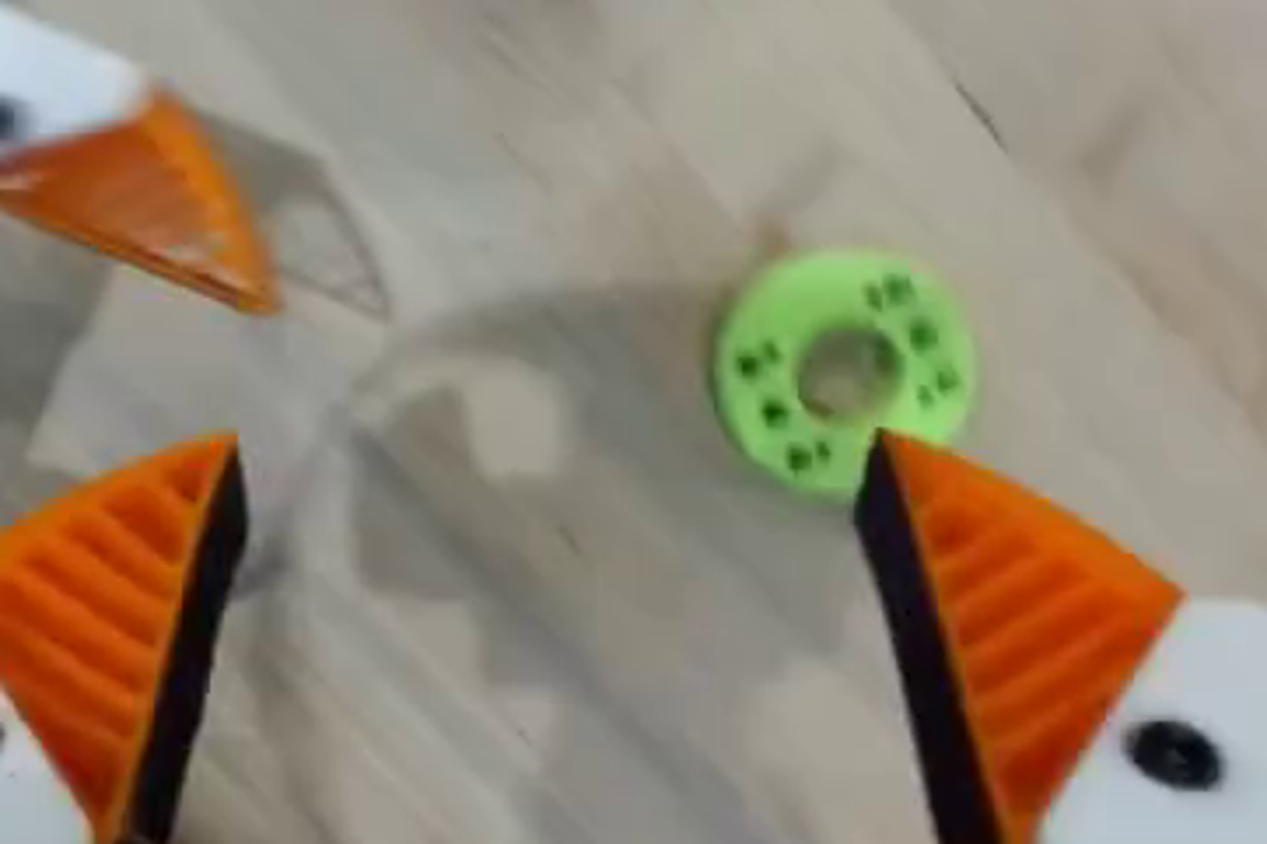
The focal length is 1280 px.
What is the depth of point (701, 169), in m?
0.459
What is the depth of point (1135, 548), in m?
0.472
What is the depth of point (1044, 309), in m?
0.464
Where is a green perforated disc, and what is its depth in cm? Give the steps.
Position in the image: (841, 351)
Edge pixels: (727, 423), (954, 306)
Size in pixels = √((954 − 727)² + (423 − 306)²) = 255 px
Physical size ≈ 8.8 cm
Distance = focal length × physical size / size in pixels = 1280 × 8.8 / 255 = 44.2 cm
